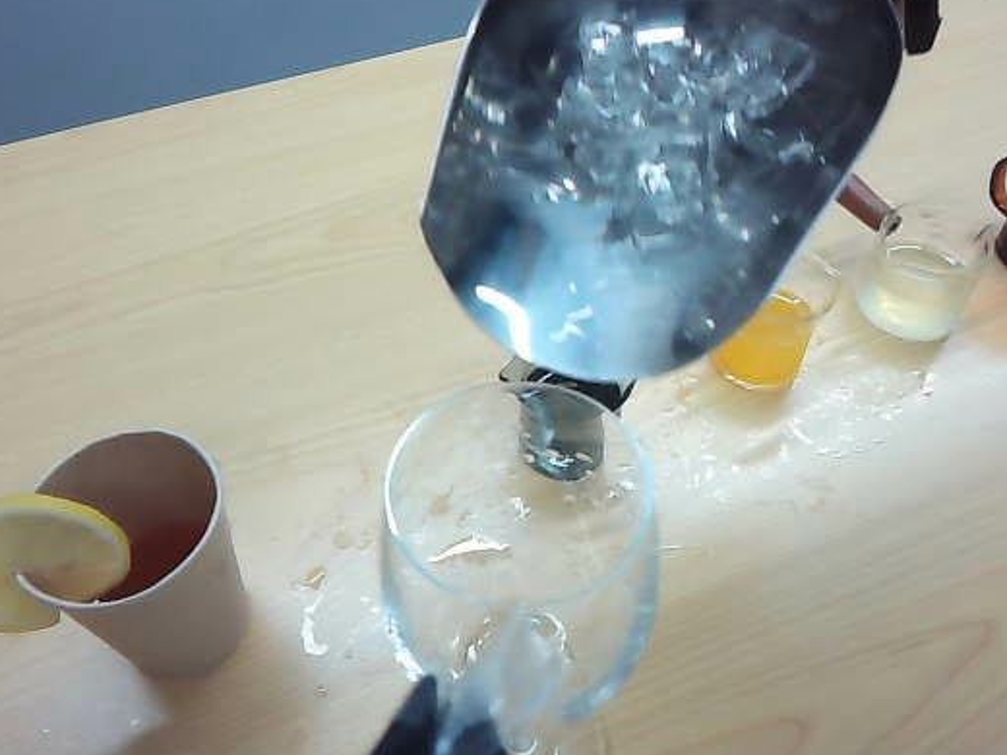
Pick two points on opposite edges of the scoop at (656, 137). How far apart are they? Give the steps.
Physical size ≈ 11.4 cm
Edge pixels: (471, 27), (808, 229)
Apparent size = sqrt((808 - 471)^2 + (229 - 27)^2) = 393 px
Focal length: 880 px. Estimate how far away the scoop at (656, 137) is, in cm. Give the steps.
Depth = focal length * physical size / apparent size = 880 * 11.4 / 393 = 25.5 cm
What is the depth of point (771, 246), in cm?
22.7
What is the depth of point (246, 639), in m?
0.39
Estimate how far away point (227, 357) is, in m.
0.50
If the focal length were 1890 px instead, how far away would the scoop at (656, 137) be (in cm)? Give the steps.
Depth = focal length * physical size / apparent size = 1890 * 11.4 / 393 = 54.8 cm
